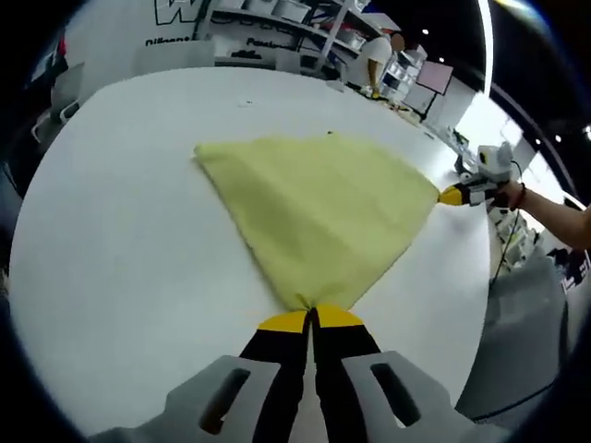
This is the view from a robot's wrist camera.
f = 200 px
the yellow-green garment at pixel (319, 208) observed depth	7.3 in
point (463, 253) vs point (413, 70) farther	Point (413, 70)
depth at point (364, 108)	28.4 in
